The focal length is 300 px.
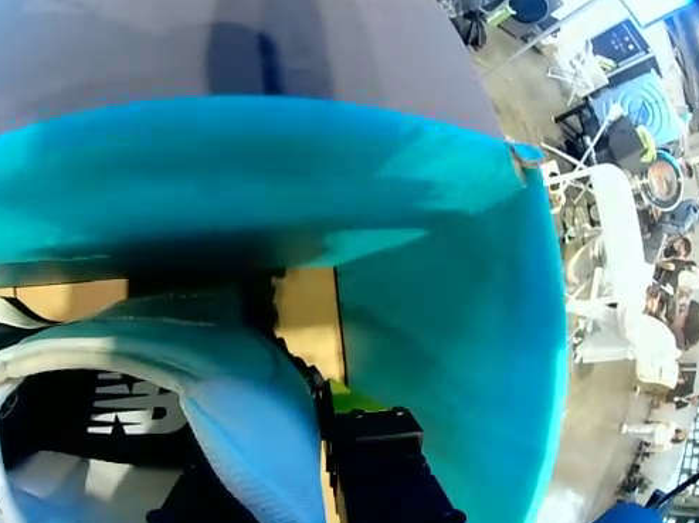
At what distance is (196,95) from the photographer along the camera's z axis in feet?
0.542

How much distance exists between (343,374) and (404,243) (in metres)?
0.098

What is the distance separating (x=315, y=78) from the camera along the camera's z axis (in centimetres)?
20.4

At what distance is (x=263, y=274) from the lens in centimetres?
16.4

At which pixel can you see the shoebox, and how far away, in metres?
(213, 187), 0.054 metres

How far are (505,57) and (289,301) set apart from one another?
119.55 inches

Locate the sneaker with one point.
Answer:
[213, 374]

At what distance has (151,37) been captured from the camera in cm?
15.3

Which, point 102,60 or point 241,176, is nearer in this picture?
point 241,176

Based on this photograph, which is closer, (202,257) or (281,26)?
(202,257)

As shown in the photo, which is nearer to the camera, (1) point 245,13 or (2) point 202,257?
(2) point 202,257

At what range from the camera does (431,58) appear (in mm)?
268

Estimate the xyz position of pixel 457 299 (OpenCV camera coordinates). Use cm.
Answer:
(3.5, 1.2, 9.1)

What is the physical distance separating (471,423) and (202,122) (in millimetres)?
106

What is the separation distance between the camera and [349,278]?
0.535ft

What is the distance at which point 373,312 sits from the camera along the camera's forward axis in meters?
0.142

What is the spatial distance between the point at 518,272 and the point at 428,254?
3.8cm

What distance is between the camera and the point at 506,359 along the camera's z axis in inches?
2.84

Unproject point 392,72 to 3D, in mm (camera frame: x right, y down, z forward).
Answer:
(45, -174, 238)
